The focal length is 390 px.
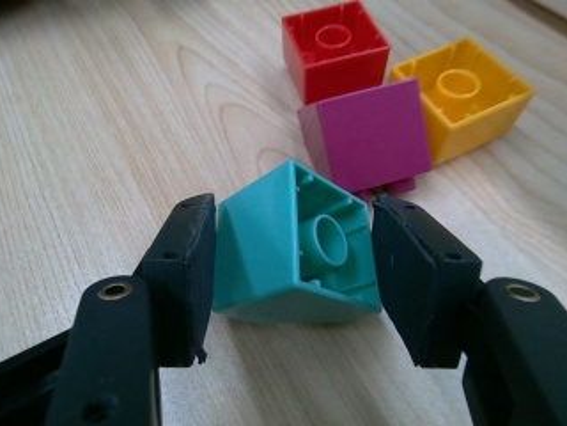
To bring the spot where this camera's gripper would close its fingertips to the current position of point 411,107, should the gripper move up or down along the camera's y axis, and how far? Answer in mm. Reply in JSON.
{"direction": "up", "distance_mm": 38}

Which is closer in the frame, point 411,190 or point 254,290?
point 254,290

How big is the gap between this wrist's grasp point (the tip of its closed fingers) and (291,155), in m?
0.041

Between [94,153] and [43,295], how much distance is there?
5.8cm

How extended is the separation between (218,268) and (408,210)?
0.045 m

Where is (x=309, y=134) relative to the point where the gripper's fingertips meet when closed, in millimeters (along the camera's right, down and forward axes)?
(6, -33, 19)

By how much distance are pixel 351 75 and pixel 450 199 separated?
0.182 feet

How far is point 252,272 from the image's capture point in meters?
0.080

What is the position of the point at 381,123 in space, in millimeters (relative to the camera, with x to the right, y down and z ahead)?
(29, -26, 115)

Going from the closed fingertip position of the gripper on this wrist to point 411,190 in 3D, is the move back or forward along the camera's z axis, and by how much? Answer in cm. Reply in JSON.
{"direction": "forward", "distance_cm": 1.9}

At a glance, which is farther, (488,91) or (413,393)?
(488,91)

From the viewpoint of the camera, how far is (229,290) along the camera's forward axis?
84mm

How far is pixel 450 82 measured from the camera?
130 millimetres

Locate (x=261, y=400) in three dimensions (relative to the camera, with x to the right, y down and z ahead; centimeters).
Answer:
(-0.6, 5.0, 10.2)

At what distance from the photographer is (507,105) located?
0.120 metres

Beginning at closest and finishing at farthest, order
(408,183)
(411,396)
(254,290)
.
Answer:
(254,290) → (411,396) → (408,183)

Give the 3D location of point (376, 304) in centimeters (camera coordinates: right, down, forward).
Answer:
(2.3, 2.2, 9.5)

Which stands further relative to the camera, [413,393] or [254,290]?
[413,393]

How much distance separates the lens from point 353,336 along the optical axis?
109mm

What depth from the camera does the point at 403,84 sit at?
0.373 ft

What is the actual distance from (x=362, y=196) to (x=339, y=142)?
2.0cm

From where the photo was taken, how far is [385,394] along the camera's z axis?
0.333 ft

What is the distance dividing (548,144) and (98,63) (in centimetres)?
19.1

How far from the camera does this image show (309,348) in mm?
108

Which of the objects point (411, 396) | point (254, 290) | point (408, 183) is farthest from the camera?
point (408, 183)

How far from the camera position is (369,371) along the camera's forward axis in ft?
0.342

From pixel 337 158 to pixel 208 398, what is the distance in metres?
0.077
